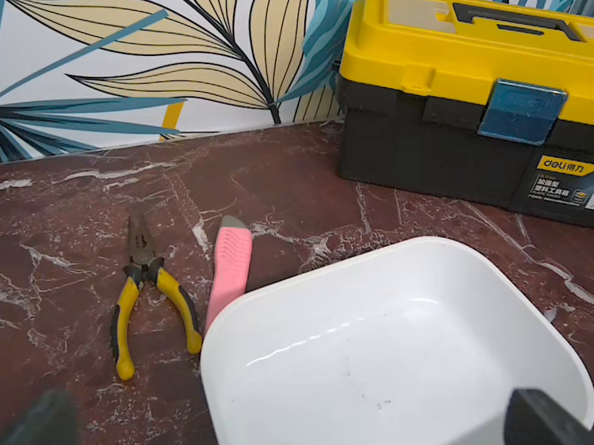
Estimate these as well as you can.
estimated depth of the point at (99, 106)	0.529 m
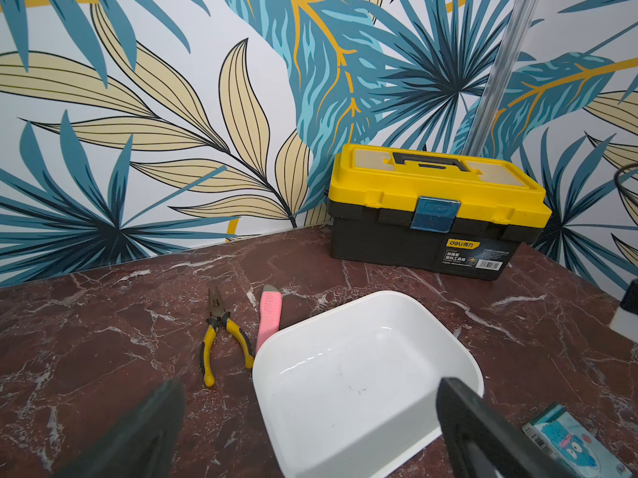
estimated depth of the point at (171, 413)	0.086 m
